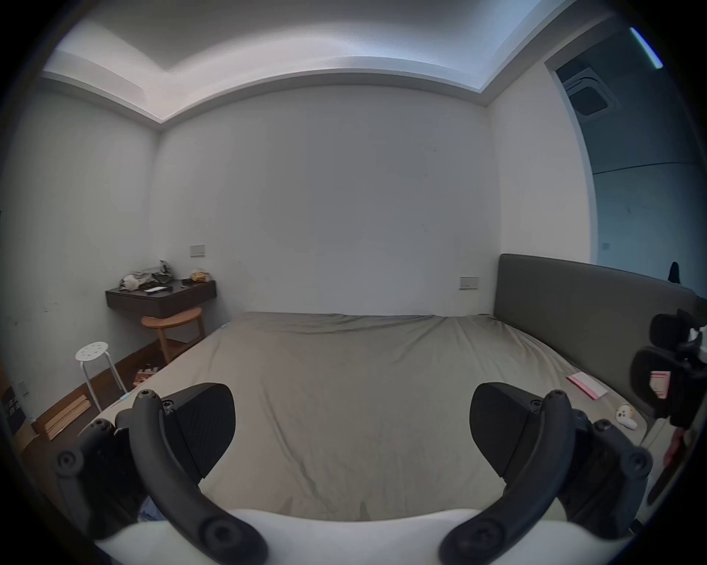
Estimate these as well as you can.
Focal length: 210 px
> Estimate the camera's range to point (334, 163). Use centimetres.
Maybe 132.1 cm.
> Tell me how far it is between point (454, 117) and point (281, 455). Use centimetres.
My estimate is 220.8 cm.
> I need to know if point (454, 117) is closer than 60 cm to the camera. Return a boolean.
false
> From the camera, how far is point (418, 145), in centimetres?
It's roughly 127.9 cm from the lens.
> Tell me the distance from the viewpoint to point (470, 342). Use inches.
The depth is 40.7 in.
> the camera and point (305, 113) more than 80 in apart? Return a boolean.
false
